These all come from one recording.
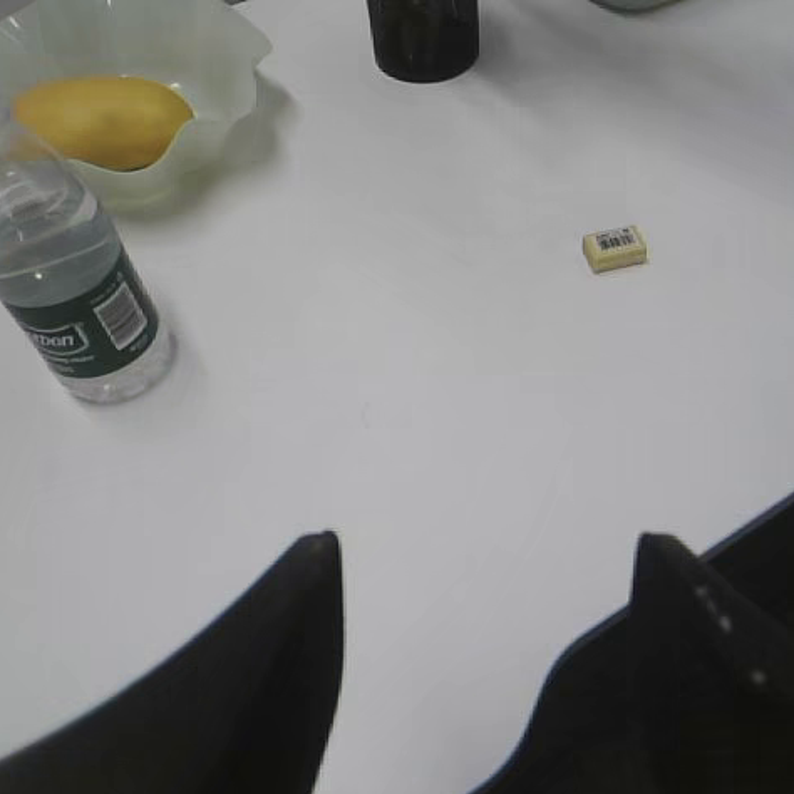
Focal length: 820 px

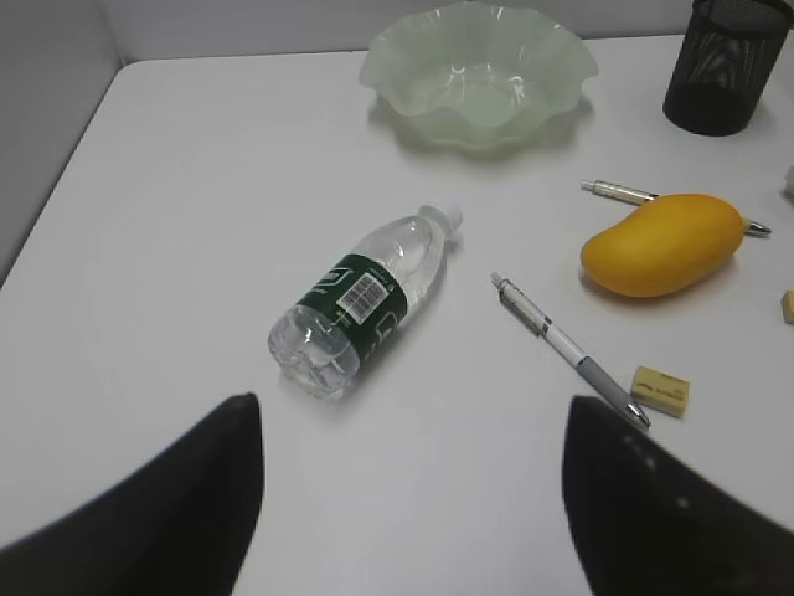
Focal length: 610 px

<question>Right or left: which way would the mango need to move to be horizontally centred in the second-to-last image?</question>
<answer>right</answer>
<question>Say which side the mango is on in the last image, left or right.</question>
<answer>right</answer>
